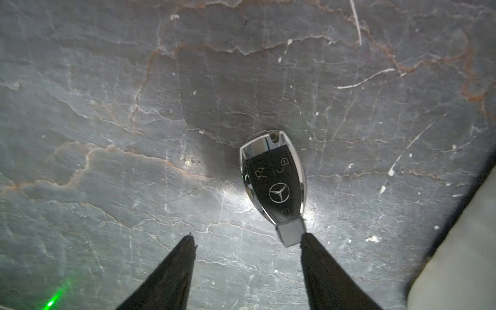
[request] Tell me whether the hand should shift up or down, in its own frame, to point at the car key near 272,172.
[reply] up
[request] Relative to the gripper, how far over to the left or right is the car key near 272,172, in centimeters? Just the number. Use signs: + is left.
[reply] -1.4
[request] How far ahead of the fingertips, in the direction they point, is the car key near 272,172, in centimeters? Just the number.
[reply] 1.6
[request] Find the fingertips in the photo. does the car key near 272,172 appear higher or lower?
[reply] higher
